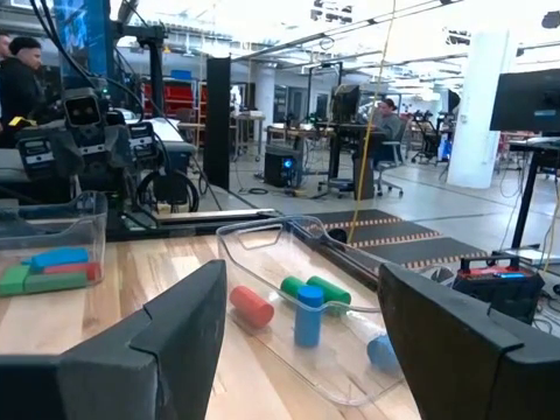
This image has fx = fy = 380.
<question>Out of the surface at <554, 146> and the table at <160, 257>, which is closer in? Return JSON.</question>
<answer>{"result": "table at <160, 257>"}</answer>
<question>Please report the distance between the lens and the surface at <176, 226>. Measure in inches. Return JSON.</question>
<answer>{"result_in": 30.6}</answer>
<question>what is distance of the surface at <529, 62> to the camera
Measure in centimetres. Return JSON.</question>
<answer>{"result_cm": 558.5}</answer>
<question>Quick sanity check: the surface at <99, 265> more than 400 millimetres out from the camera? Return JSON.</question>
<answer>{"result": true}</answer>
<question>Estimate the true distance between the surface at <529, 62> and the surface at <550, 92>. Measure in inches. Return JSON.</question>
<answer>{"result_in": 140.7}</answer>
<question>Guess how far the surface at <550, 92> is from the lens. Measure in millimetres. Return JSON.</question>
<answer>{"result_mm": 2744}</answer>
